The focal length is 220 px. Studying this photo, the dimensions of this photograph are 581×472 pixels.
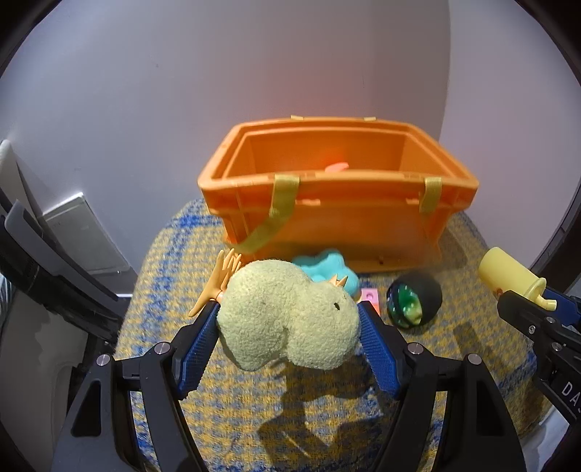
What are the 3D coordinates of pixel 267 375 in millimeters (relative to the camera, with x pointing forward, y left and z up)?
(202, 19, -132)

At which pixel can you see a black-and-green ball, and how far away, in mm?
(413, 300), 192 mm

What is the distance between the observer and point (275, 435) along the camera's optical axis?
156 mm

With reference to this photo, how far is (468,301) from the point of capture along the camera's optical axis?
0.229 m

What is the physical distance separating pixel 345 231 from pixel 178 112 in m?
0.372

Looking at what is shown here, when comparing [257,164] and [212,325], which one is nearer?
[212,325]

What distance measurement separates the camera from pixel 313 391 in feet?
0.614

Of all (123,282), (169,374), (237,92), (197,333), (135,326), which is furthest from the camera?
(123,282)

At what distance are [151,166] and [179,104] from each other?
15.7 cm

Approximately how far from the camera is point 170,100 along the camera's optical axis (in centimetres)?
30.8

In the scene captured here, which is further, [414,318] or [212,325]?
[414,318]

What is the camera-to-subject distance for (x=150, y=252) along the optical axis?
1.108ft

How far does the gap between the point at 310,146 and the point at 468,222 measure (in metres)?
0.343

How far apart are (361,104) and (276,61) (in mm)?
174

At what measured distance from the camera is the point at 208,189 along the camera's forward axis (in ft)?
0.611

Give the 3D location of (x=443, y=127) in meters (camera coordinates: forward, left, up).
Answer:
(0.327, -0.327, 0.249)

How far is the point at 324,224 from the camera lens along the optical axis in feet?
0.750

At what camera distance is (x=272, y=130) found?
1.019 feet

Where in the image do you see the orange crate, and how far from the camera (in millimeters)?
[337,203], 197 millimeters
